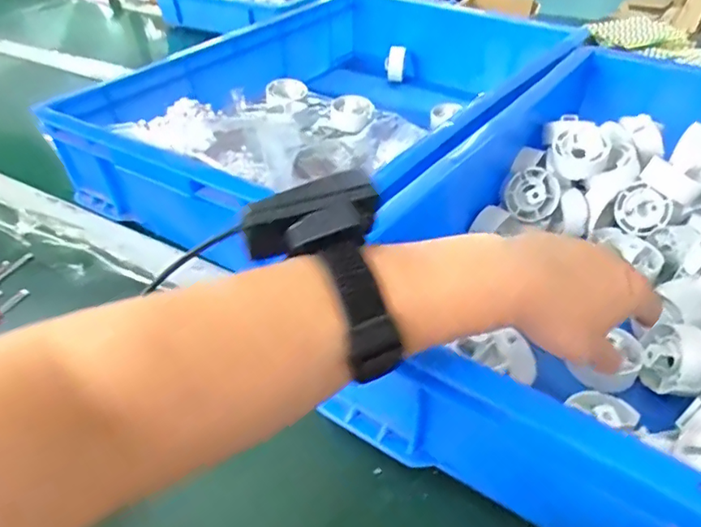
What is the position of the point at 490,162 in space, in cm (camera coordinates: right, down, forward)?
(14.6, -10.5, 55.6)

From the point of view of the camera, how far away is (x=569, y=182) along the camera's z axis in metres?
0.556

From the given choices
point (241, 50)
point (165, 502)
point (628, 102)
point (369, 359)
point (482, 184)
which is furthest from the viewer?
point (241, 50)

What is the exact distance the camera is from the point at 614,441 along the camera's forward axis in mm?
246

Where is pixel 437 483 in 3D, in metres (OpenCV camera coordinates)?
(0.062, 0.156, 0.377)

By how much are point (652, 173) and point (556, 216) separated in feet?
0.322

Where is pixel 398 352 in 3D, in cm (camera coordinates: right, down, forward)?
(2.2, 4.1, 24.4)

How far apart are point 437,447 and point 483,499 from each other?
0.053 metres

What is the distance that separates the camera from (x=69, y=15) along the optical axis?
1.806 m

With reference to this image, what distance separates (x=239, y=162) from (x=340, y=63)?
1.706 ft

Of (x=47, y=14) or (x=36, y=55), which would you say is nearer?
(x=36, y=55)

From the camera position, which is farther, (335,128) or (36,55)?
(36,55)

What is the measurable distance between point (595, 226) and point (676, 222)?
0.238ft

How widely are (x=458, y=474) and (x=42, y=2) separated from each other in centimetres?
174.5

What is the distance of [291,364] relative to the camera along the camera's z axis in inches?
9.21

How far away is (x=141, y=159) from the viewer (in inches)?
20.15

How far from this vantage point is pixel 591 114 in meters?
0.704

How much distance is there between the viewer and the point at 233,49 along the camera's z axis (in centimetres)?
76.3

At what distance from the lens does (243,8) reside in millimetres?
1051

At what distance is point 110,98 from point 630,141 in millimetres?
598

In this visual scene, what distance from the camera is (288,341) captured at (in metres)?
0.230

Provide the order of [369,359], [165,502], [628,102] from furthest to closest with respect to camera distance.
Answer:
[628,102]
[165,502]
[369,359]

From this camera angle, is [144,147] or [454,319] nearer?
[454,319]
